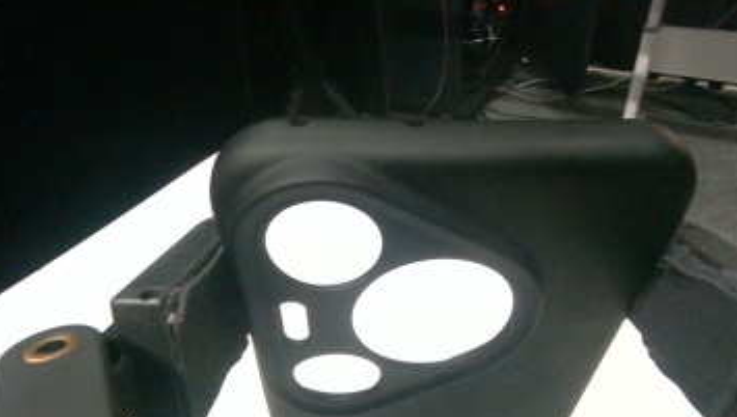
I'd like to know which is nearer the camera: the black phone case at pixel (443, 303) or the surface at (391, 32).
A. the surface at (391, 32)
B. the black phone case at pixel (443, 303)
B
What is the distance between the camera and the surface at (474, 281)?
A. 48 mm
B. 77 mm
B
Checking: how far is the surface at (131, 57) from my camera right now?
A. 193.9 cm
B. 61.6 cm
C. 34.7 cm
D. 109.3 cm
D
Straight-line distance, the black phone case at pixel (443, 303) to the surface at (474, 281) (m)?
0.007 m
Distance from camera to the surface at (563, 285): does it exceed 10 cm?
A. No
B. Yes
A
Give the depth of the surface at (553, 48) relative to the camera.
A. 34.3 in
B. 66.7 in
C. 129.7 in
B
